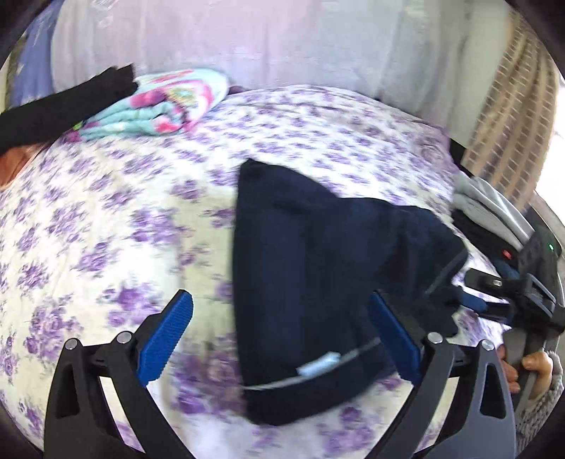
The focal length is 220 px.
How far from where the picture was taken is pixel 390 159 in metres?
0.61

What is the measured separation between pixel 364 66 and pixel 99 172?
0.89 meters

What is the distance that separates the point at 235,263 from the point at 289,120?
1.924ft

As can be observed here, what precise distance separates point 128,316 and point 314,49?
35.08 inches

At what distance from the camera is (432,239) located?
187mm

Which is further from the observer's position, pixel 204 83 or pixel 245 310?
pixel 204 83

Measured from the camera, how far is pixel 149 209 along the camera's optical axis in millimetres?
227

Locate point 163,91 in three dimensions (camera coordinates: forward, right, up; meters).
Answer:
(0.358, -0.257, 0.312)

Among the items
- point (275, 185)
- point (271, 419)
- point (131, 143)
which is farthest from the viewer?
point (131, 143)

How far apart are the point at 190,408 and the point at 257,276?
11.1cm

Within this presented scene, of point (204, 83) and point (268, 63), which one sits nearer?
point (204, 83)

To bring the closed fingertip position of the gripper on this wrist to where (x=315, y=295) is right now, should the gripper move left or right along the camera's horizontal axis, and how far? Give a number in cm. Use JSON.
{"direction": "right", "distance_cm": 2.7}

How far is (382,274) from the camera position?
0.17 metres

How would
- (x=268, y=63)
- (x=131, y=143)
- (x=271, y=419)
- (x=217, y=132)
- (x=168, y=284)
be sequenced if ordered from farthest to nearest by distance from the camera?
1. (x=268, y=63)
2. (x=217, y=132)
3. (x=131, y=143)
4. (x=168, y=284)
5. (x=271, y=419)

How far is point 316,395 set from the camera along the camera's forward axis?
0.11 metres

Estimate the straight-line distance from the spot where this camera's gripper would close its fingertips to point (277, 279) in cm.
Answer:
2.8

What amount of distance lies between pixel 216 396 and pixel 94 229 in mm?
217

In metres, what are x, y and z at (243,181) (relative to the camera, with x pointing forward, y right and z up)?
(0.213, -0.036, 0.051)

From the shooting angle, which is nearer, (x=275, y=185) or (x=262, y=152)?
(x=275, y=185)

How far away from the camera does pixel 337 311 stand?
0.15 meters

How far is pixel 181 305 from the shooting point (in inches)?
3.64

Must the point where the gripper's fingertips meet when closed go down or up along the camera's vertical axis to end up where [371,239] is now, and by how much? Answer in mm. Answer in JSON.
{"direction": "up", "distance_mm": 29}

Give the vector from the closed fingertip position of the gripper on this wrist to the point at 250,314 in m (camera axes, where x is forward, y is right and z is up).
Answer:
(0.011, -0.019, -0.021)

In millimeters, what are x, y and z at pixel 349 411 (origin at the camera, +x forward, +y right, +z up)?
(118, 53, -137)

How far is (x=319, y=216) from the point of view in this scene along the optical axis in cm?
19.7

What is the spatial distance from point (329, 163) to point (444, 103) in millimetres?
873

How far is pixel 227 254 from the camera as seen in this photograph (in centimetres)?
21.4
